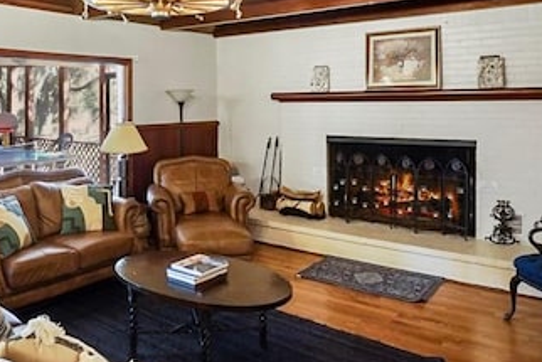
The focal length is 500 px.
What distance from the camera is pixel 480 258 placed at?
4578 mm

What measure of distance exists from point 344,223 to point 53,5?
377 centimetres

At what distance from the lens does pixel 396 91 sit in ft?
17.4

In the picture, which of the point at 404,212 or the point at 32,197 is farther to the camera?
the point at 404,212

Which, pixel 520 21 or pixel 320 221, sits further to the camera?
pixel 320 221

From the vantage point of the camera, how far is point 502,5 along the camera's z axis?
4.70 m

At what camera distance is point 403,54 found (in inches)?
207

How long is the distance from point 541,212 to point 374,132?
1664 mm

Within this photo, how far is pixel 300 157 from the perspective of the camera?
238 inches

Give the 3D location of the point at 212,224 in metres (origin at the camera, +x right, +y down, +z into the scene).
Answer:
(-0.57, 0.40, 4.86)

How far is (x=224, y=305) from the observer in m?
2.89

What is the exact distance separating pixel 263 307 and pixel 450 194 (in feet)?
9.89

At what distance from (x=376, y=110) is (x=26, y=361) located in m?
4.50

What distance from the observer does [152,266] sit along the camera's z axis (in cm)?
341

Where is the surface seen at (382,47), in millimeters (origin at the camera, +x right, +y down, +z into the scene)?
(1176, -1430, 5352)

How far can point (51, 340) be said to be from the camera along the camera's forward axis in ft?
5.47

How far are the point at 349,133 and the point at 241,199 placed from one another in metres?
1.44

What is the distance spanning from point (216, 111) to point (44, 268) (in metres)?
3.46

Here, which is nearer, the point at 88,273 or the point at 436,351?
the point at 436,351

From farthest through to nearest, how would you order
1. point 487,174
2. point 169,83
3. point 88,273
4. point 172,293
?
point 169,83, point 487,174, point 88,273, point 172,293

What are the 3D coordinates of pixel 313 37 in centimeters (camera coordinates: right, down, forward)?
(49, -168, 576)

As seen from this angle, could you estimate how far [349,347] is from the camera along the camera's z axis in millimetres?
3464

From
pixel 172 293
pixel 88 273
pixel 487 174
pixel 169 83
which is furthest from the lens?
pixel 169 83
